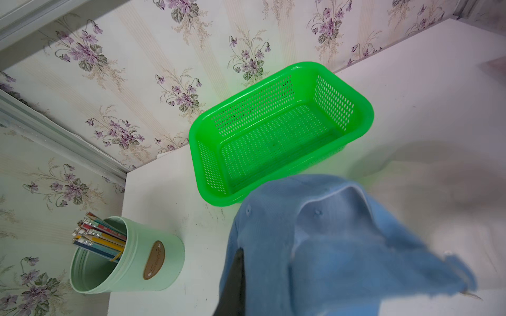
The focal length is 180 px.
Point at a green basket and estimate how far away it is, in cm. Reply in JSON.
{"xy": [292, 120], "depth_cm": 49.9}
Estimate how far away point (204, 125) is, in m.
0.477
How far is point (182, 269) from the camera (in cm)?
38.3
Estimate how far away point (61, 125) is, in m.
0.475
